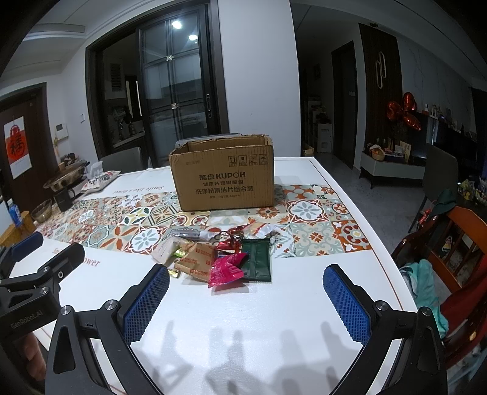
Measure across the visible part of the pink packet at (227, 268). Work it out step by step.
Real size ~ 4.2 cm
Edge pixels: (224, 255), (231, 282)
Size in the image = sqrt((231 - 224)**2 + (282 - 255)**2) = 28 px
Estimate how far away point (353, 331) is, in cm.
6.2
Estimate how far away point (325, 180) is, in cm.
56.9
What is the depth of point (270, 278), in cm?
27.0
